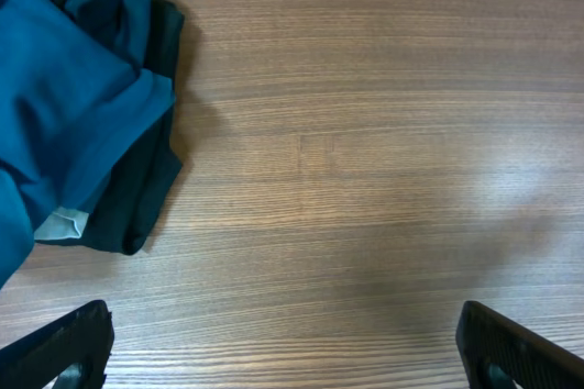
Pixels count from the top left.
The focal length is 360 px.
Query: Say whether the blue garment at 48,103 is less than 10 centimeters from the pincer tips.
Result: No.
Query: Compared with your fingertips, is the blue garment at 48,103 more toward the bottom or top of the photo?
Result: Top.
